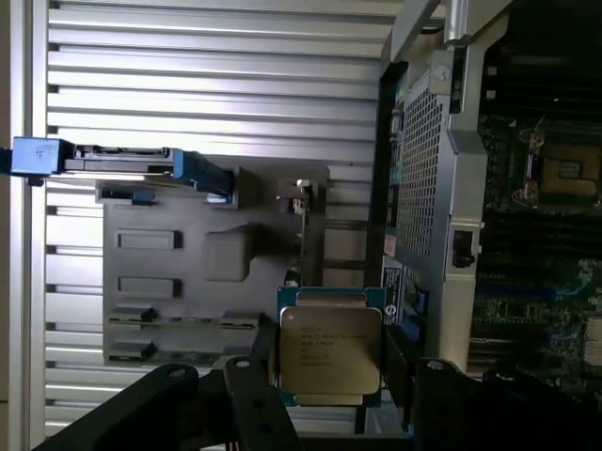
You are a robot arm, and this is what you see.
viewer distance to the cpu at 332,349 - 0.137 meters
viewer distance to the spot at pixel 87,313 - 0.368 meters
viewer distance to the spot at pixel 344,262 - 0.365 meters
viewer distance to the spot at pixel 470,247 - 0.194 meters
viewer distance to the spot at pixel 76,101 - 0.358 meters
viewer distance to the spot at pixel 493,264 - 0.346 meters
